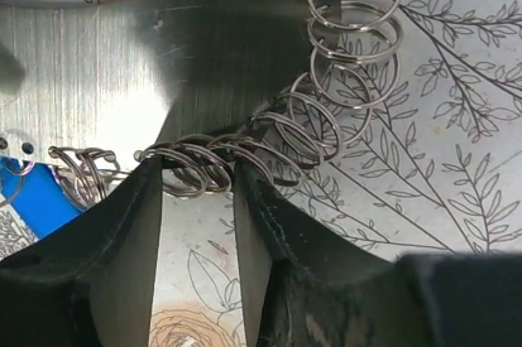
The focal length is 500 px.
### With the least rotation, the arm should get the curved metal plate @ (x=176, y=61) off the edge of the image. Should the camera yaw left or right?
Right

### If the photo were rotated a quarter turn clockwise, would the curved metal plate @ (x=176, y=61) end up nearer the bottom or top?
Top

